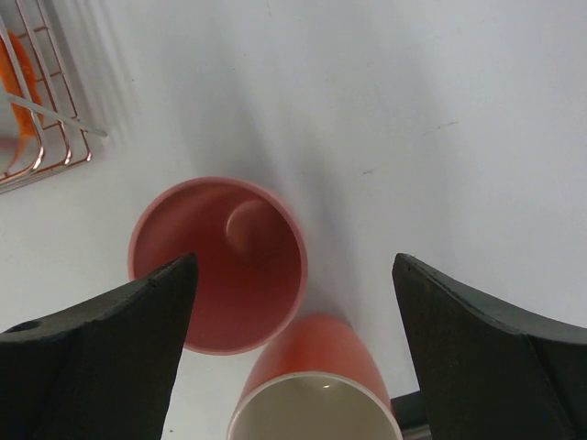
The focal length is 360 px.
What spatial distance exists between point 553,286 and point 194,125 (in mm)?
271

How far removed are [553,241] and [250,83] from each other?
0.757 feet

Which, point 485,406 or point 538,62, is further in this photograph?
point 538,62

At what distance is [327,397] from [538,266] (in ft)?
0.555

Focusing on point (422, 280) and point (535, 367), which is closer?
point (535, 367)

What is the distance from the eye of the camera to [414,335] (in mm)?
124

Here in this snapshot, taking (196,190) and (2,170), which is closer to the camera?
(196,190)

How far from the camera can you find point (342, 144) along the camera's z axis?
243 mm

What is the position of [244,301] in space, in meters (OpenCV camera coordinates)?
(-0.030, 0.045, 0.204)

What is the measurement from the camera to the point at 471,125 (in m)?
0.235

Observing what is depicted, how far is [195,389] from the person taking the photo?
271 millimetres

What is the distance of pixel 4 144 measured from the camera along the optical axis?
0.586 feet

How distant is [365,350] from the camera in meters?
0.214

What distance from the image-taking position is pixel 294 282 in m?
0.180

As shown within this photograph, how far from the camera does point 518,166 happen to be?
0.236 metres

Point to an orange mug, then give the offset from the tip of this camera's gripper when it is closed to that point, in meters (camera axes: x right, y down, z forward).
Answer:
(317, 385), offset (0.015, 0.098, 0.102)

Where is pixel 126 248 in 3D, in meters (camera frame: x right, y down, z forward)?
(-0.126, 0.019, 0.261)

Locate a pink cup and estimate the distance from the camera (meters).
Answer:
[220, 266], 0.237 meters

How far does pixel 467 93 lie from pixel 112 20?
0.245 metres
